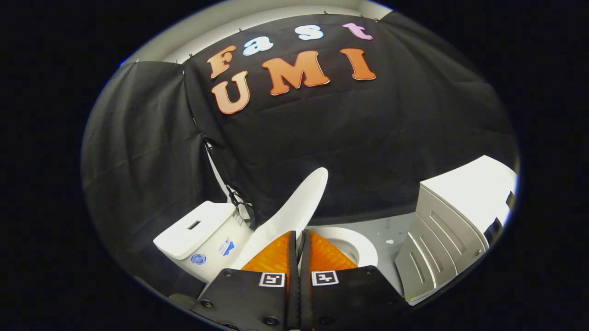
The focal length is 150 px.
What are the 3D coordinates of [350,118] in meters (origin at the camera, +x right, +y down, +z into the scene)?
(0.325, -0.382, 0.858)

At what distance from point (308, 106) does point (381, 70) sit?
24.00 inches

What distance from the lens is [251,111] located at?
3.179ft

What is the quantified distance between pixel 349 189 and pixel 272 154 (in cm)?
65.2

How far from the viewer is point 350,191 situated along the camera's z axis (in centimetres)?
109.1

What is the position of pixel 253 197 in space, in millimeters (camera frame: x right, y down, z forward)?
(-429, 279, 1362)

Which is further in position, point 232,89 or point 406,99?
point 232,89

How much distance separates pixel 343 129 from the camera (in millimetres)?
898

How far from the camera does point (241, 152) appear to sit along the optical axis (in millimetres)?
1155

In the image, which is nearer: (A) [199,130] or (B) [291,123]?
(B) [291,123]

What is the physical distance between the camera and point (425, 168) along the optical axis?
85.4cm

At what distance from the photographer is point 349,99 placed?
0.803 meters

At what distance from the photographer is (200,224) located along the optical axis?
1.289 feet

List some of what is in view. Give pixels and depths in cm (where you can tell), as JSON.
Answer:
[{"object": "white tank", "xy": [202, 230], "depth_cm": 35.3}, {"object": "white toilet lid", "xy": [294, 207]}, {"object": "white toilet seat ring", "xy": [363, 245]}]

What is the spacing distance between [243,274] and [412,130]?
114.2 cm

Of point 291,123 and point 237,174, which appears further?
point 237,174

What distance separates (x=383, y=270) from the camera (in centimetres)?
61.0

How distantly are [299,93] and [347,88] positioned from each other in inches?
12.31
